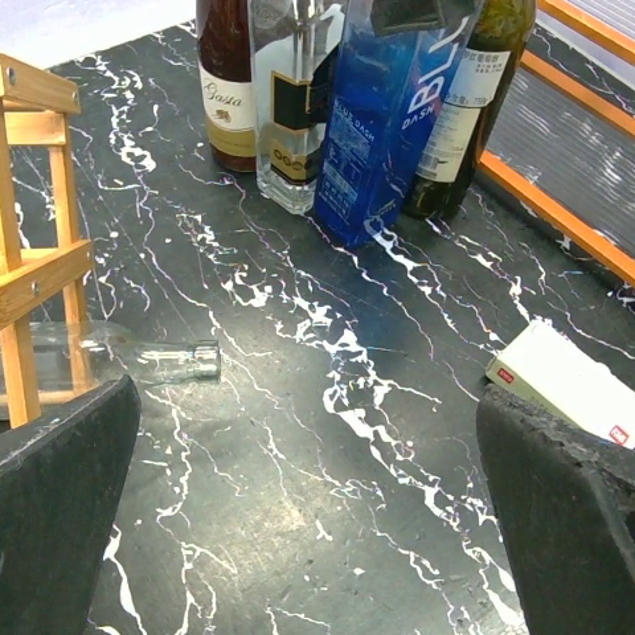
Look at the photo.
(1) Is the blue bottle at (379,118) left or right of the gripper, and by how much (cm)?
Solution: 4.9 cm to the right
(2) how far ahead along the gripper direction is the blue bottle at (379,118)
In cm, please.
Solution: Approx. 28.4 cm
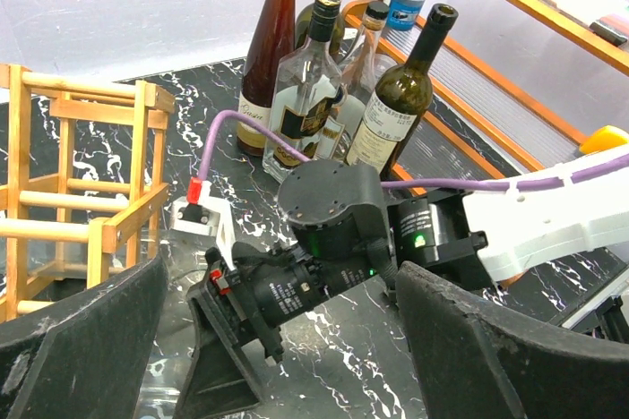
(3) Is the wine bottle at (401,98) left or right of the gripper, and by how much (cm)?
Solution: 14.9 cm to the right
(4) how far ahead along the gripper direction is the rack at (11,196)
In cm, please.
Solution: Approx. 15.1 cm
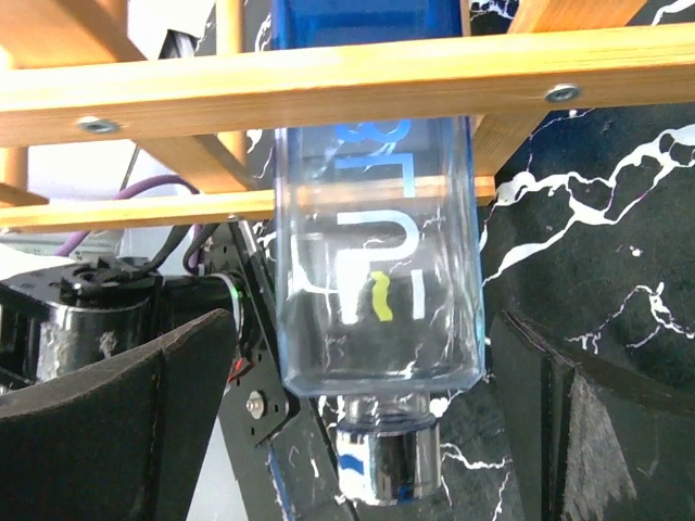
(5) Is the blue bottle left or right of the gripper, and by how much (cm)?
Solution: 0.5 cm to the right
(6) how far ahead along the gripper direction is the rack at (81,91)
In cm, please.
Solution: Approx. 0.5 cm
